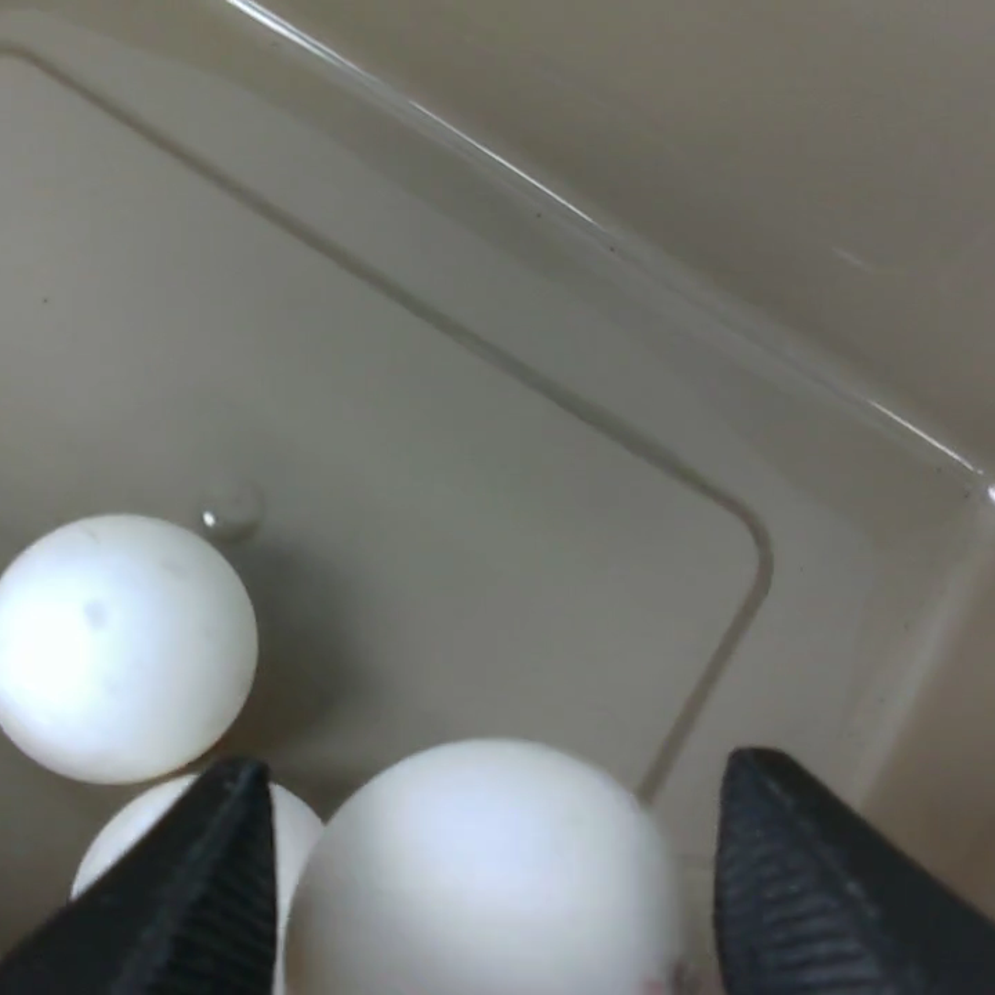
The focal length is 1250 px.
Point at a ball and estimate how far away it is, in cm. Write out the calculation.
Position in the image: (120, 630)
Edge pixels: (117, 516), (117, 782)
Apparent span = 782 - 516 = 266 px
Physical span ≈ 3.7 cm
Distance = focal length × physical span / apparent span = 1250 × 3.7 / 266 = 17.4 cm
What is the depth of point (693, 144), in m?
0.214
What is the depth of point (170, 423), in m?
0.217
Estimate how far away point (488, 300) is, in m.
0.229
